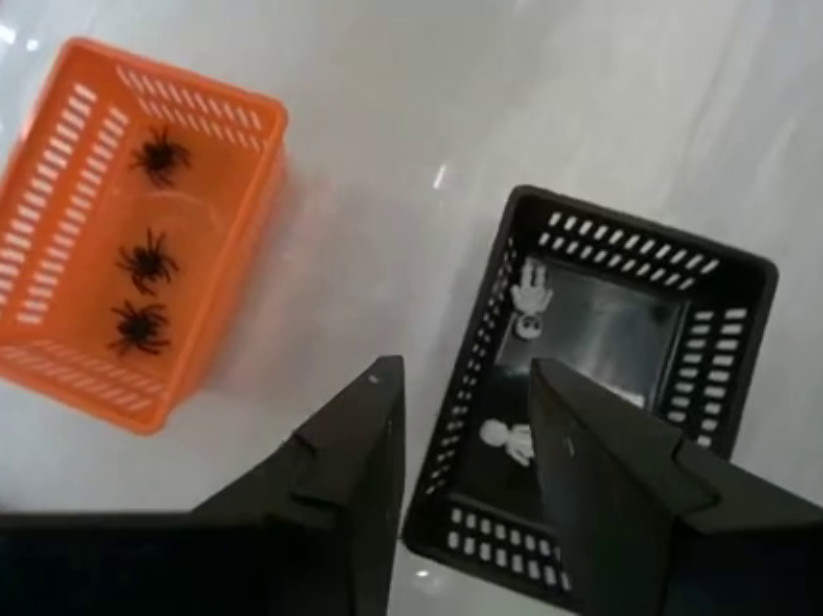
Would pulling the black tray seen at column 710, row 340 to the left bring it closer to the centre of the photo? -> Yes
Sorting the image centre and the orange tray seen at column 81, row 240 by x ascending, which comes first, the centre or the object? -> The object
If I flick the orange tray seen at column 81, row 240 sideways toward whichever left-or-right border of the image is closest, does it go left or right? -> Left
